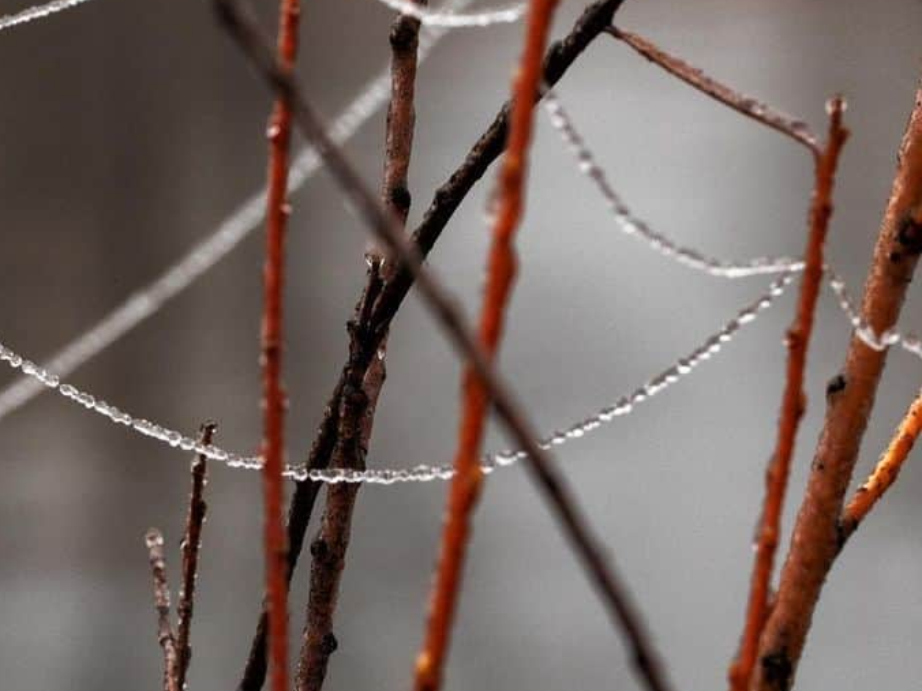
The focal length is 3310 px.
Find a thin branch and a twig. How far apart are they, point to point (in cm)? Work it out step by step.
Thin branch: pixel (720, 90), depth ≈ 52.3 cm
Twig: pixel (493, 292), depth ≈ 41.1 cm
Gap in the image plane ≈ 5.7 cm
Depth gap = 52.3 - 41.1 = 11.2 cm
Distance = sqrt(gap in the image plane^2 + depth gap^2) = sqrt(5.7^2 + 11.2^2) = 12.6 cm
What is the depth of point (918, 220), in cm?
53.2
